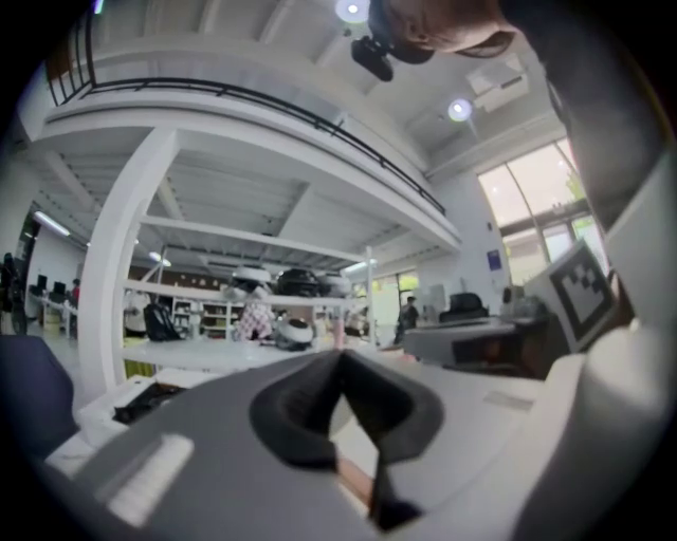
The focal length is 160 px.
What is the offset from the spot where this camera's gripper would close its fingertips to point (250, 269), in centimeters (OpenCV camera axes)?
(-63.0, -5.8, 90.8)

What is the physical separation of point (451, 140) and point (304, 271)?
5.625m

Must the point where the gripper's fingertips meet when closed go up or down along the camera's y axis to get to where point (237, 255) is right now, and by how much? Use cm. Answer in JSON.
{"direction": "up", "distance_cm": 20.2}

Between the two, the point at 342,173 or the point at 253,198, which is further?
the point at 253,198

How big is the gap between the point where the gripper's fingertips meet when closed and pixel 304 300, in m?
1.037

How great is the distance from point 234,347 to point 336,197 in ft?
6.826

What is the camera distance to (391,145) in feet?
10.480

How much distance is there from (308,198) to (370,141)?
2.394 m

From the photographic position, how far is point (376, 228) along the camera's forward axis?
293.1 cm

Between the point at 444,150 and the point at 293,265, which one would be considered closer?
the point at 293,265

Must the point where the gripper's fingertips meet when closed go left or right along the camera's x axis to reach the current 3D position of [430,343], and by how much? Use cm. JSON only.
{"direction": "right", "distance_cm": 7.1}

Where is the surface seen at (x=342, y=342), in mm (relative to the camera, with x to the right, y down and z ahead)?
(20, 602, 1251)

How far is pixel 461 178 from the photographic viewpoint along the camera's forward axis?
133.77 inches

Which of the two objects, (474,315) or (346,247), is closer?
(474,315)

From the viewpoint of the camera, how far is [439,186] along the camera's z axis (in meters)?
3.942

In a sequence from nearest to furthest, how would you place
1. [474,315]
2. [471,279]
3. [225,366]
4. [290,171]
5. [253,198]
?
[225,366] < [474,315] < [290,171] < [253,198] < [471,279]

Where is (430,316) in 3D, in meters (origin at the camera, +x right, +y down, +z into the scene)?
(2.218, 1.133, 3.534)

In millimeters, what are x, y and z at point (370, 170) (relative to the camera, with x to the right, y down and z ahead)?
(358, -1162, 1648)

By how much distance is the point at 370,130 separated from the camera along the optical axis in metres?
2.863

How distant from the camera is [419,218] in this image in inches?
88.60

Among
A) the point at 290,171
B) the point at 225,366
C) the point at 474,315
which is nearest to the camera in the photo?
the point at 225,366

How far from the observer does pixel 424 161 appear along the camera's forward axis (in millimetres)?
3675

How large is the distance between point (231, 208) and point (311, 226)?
1.392 meters

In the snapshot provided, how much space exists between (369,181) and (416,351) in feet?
6.447

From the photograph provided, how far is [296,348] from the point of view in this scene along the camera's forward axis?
1110 millimetres

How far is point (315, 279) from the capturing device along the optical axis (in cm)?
124.2

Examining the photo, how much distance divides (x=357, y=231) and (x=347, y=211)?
0.721 metres
